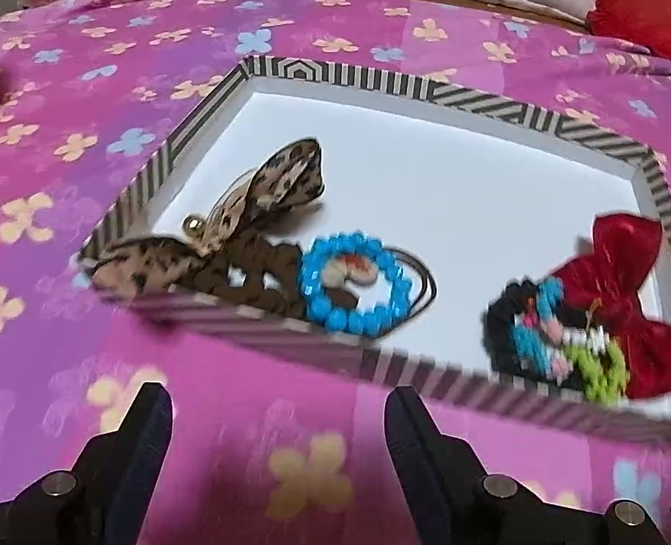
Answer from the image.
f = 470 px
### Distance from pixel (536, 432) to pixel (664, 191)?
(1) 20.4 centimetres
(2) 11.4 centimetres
1

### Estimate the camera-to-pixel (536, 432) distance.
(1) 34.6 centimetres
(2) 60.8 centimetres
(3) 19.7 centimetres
3

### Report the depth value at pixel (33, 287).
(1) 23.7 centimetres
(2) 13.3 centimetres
1

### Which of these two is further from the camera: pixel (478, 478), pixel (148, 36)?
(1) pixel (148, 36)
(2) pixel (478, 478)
1

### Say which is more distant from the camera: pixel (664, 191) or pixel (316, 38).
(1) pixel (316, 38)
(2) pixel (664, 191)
1

